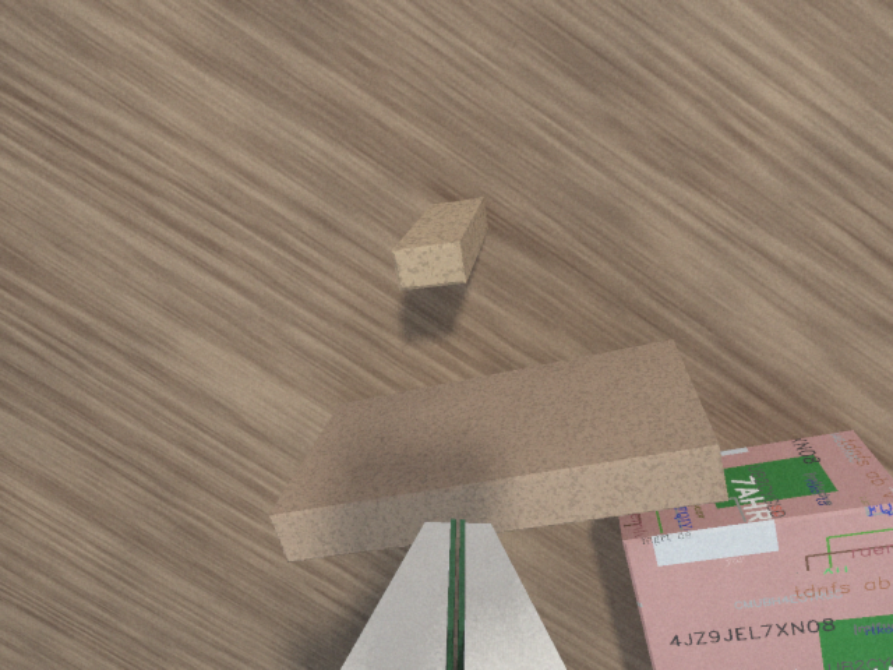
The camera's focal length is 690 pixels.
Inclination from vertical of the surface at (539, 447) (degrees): 0 deg
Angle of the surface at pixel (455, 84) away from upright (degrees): 90 deg
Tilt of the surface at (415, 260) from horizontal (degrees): 0 deg
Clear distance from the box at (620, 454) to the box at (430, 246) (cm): 4 centimeters
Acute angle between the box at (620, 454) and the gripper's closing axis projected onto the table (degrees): 16 deg
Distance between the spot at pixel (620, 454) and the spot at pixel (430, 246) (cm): 6 centimeters
